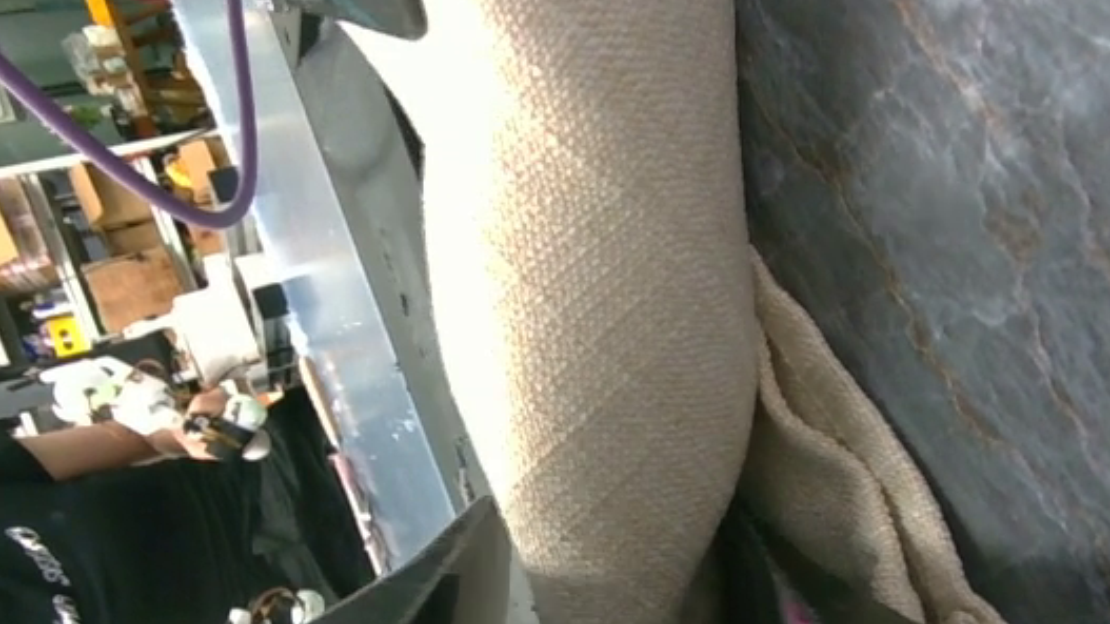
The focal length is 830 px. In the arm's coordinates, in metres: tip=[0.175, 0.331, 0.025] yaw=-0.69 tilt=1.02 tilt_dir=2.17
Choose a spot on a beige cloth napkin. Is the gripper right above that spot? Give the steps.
Beige cloth napkin: at (565, 89)
Where the gripper would land: (697, 479)
Error right in the picture ~ 0.007 m (measured in the arm's xy plane; from this camera angle, the point appears left of the landing spot)
Error up in the picture ~ 0.078 m
Picture right, in the arm's axes = (cos(yaw), sin(yaw)) = (cos(-0.69), sin(-0.69)) = (0.771, -0.637)
Picture up, in the arm's axes = (-sin(yaw), cos(yaw)) = (0.637, 0.771)
Move = error right * picture right + error up * picture up = 0.007 * (0.771, -0.637) + 0.078 * (0.637, 0.771) = (0.055, 0.056) m
Goal = tip + move = (0.175, 0.331) + (0.055, 0.056) = (0.230, 0.387) m
Length of the move = sqrt(0.055**2 + 0.056**2) = 0.078 m
Lined up (within 0.02 m)? 0.078 >= 0.02, so no
